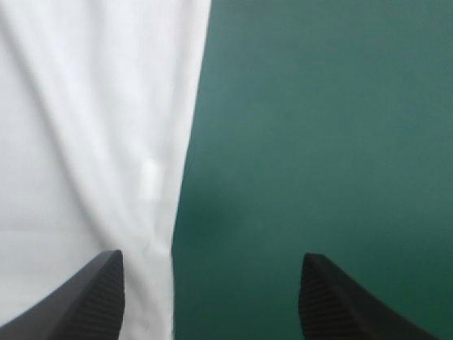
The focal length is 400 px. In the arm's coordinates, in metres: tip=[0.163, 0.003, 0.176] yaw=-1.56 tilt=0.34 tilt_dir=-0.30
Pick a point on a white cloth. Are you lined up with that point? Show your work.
White cloth: pixel (73, 92)
Where the gripper would land: (189, 224)
Offset right in the picture: about -0.063 m
Offset up in the picture: about 0.071 m
Picture right, in the arm's axes = (cos(yaw), sin(yaw)) = (cos(-1.56), sin(-1.56)) = (0.011, -1.000)
Picture up, in the arm's axes = (-sin(yaw), cos(yaw)) = (1.000, 0.011)
Move = offset right * picture right + offset up * picture up = -0.063 * (0.011, -1.000) + 0.071 * (1.000, 0.011) = (0.070, 0.064) m
Target = tip + move = (0.163, 0.003) + (0.070, 0.064) = (0.233, 0.067) m
Distance to move = sqrt(0.070^2 + 0.064^2) = 0.095 m
Lined up (within 0.02 m)? 0.095 >= 0.02, so no
